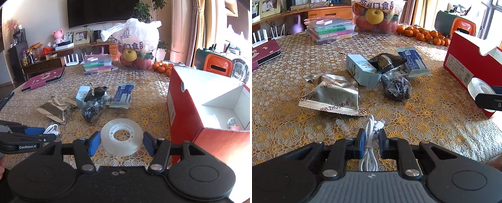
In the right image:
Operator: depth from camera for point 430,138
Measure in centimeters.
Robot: Close to 18.9 cm.
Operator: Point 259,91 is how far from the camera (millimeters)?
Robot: Looks like 218 mm.
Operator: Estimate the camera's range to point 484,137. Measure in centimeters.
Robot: Roughly 19.4 cm from the viewpoint.
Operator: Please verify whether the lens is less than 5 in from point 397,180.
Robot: Yes.
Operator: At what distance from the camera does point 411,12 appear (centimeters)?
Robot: Roughly 130.2 cm.
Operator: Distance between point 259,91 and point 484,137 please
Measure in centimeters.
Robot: It's about 45.1 cm.
